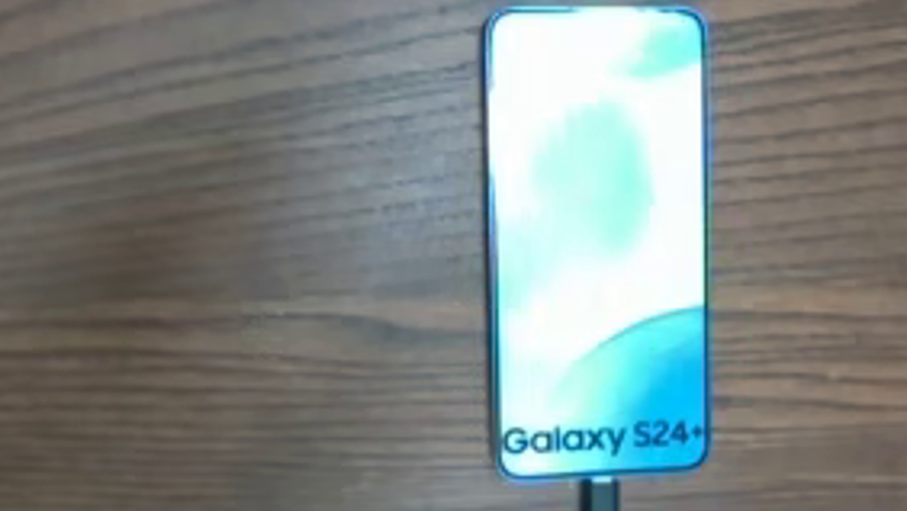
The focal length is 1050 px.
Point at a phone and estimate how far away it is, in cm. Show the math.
Pixel: (596, 72)
Endpoints: (594, 6), (604, 472)
Apparent span = √((604 - 594)² + (472 - 6)²) = 466 px
Real span ≈ 15.6 cm
Depth = focal length · real span / apparent span = 1050 · 15.6 / 466 = 35.2 cm
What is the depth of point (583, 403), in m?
0.354
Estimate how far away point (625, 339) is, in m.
0.355
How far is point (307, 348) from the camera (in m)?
0.350
